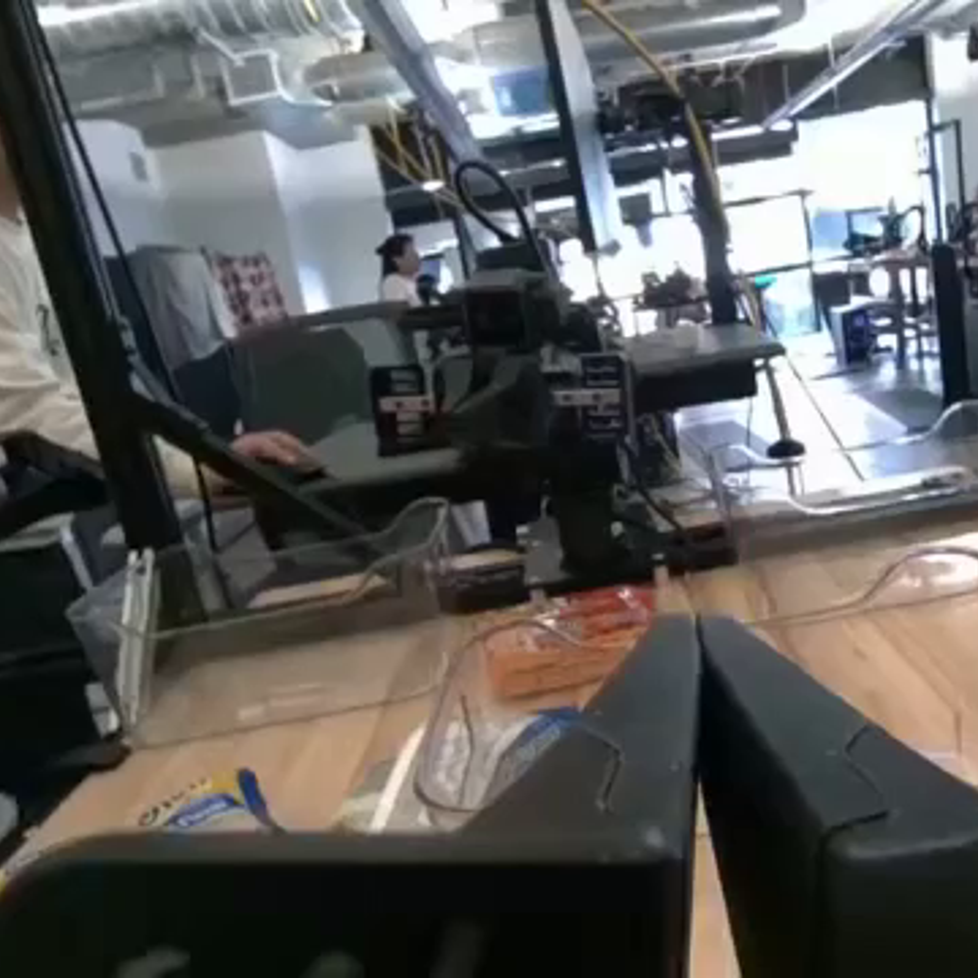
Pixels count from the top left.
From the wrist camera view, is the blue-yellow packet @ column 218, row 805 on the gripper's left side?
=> yes
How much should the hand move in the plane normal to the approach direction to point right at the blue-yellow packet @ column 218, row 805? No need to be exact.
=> 0.21 m left, 0.24 m down
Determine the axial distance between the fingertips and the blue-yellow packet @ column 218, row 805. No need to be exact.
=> 0.26 m
